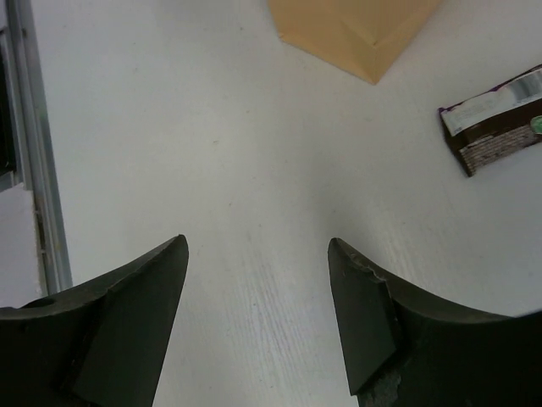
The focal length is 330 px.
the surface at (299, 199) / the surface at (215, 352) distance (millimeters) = 160
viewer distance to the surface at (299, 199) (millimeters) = 303
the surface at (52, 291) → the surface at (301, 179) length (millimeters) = 306
